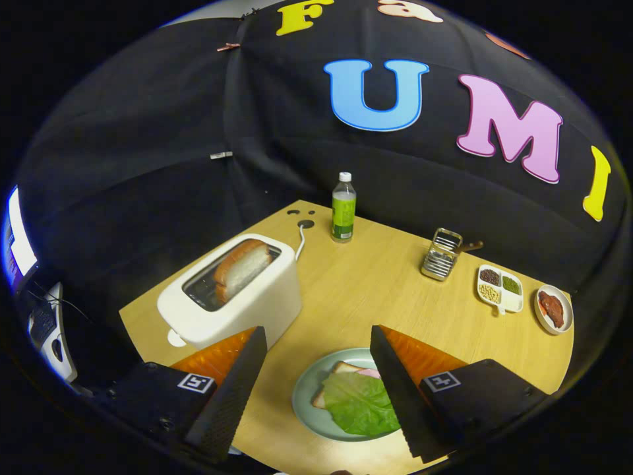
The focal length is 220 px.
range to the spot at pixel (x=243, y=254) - 0.23 metres
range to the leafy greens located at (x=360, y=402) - 0.21 metres
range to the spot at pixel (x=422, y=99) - 0.43 metres
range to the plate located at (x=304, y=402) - 0.22 metres
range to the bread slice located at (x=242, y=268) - 0.24 metres
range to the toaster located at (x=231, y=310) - 0.21 metres
